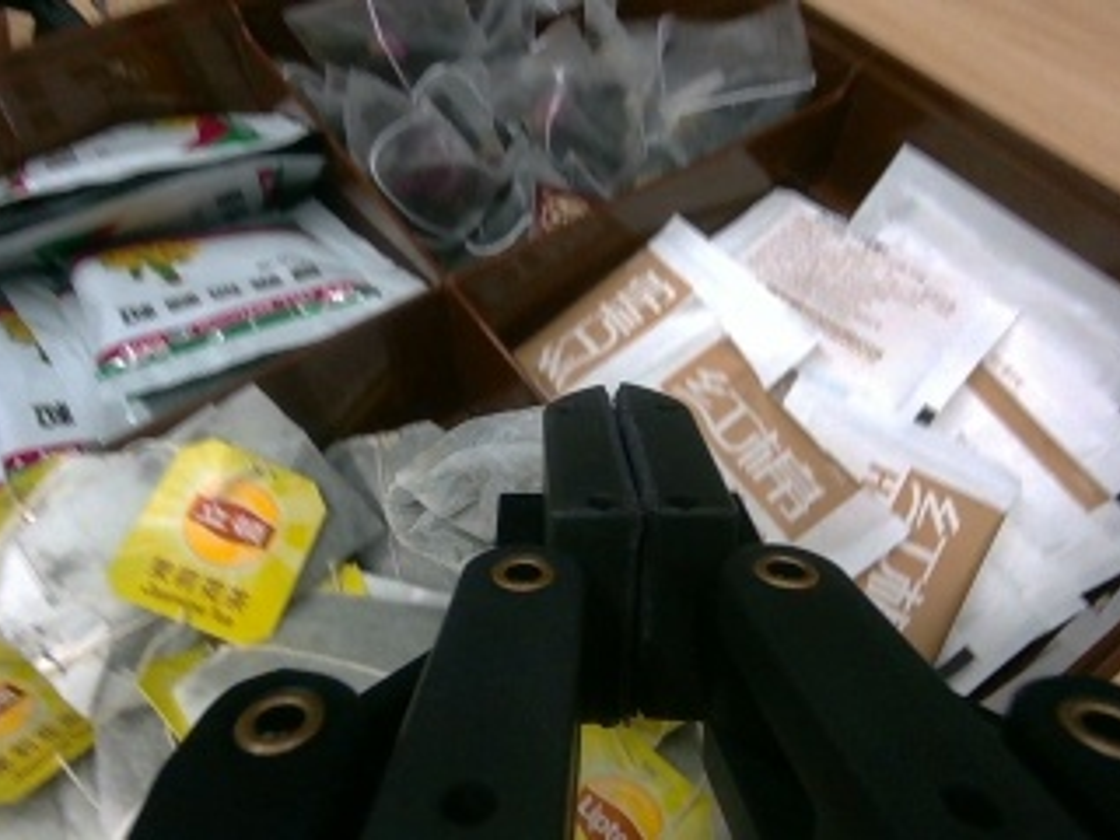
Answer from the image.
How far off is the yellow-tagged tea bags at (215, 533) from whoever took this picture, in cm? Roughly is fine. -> 13 cm.
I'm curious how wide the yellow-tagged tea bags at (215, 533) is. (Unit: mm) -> 29 mm.
